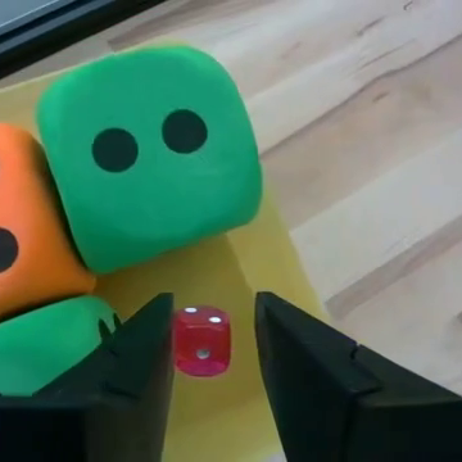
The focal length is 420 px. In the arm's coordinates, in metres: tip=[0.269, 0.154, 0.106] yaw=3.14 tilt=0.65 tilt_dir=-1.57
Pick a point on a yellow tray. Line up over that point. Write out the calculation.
Yellow tray: at (280, 277)
Going straight down, the gripper lands at: (217, 306)
Offset right in the image ≈ 0.046 m
Offset up in the image ≈ 0.033 m
Image right, in the arm's axes = (cos(yaw), sin(yaw)) = (cos(3.14), sin(3.14)) = (-1.000, 0.002)
Image up, in the arm's axes = (-sin(yaw), cos(yaw)) = (-0.002, -1.000)
Move = offset right · image right + offset up · image up = 0.046 · (-1.000, 0.002) + 0.033 · (-0.002, -1.000) = (-0.046, -0.033) m
New position = tip + move = (0.269, 0.154) + (-0.046, -0.033) = (0.223, 0.121) m
Distance to move = √((-0.046)² + (-0.033)²) = 0.057 m
Lined up before the move (within 0.02 m)? 0.057 ≥ 0.02, so no
